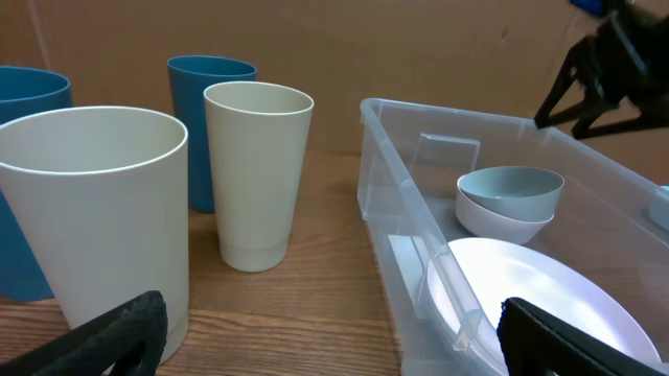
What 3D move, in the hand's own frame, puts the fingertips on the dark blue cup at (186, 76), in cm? The gripper should go 14 centimetres left, 3 centimetres up and 26 centimetres forward.
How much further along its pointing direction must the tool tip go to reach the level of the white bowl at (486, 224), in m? Roughly 0.28 metres ahead of the tips.
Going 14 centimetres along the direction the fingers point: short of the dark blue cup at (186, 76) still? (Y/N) Y
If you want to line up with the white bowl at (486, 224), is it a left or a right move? right
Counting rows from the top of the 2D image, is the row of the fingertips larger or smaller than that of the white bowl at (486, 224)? The row number is larger for the fingertips.
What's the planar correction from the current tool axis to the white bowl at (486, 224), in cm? In the gripper's own frame, pointing the fingers straight at the white bowl at (486, 224) calls for a shift of 18 centimetres right and 14 centimetres down.
